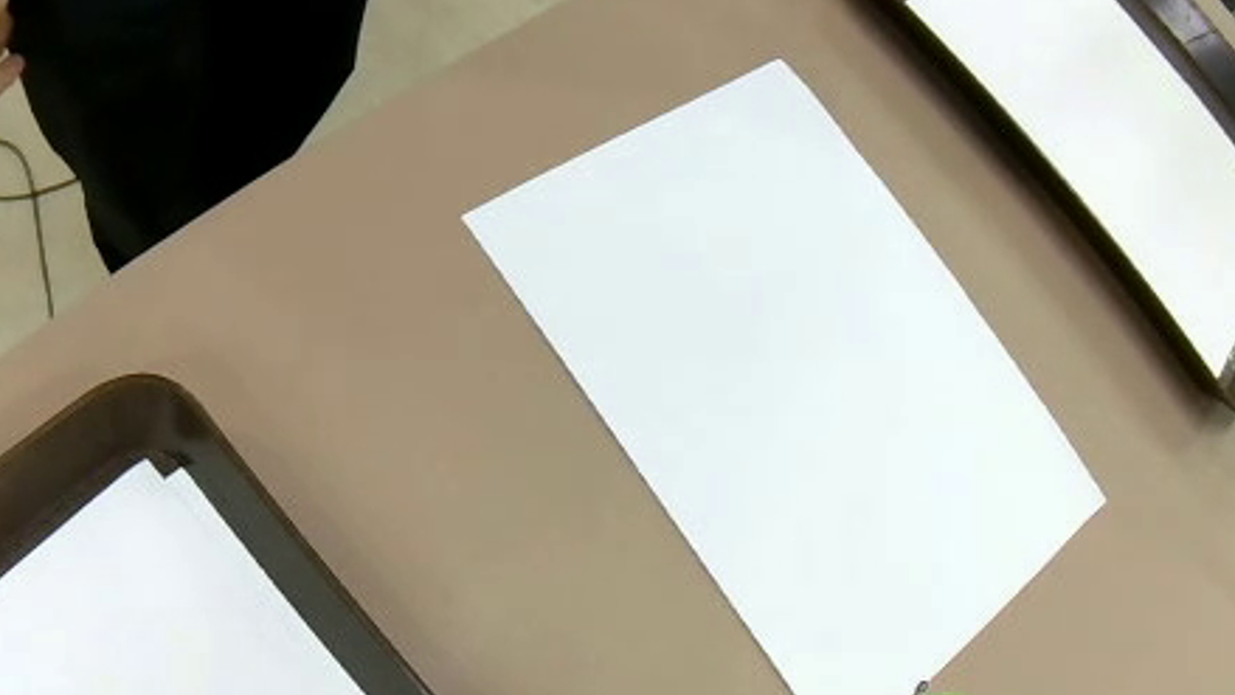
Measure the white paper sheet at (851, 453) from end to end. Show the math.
Physical size ~ 29.2 cm
Edges: (631, 137), (975, 631)
Size in pixels = sqrt((975 - 631)**2 + (631 - 137)**2) = 602 px
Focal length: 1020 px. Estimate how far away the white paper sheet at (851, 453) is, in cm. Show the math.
Depth = focal length * physical size / size in pixels = 1020 * 29.2 / 602 = 49.5 cm
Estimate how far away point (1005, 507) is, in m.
0.479
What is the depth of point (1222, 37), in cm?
61.3
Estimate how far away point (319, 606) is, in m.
0.371
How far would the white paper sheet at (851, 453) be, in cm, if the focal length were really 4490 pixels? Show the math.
Depth = focal length * physical size / size in pixels = 4490 * 29.2 / 602 = 217.8 cm
